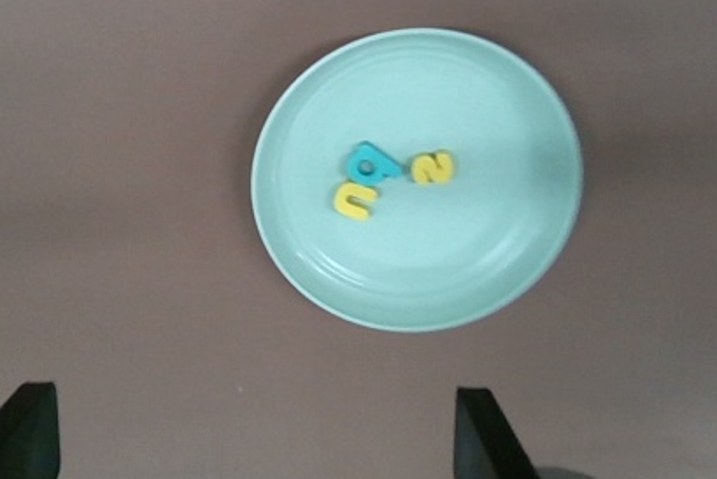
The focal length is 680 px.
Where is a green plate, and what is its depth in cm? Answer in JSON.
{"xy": [479, 241], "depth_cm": 44.4}
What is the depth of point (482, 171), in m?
0.427
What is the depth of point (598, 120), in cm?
41.8
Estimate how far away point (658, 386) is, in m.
0.483
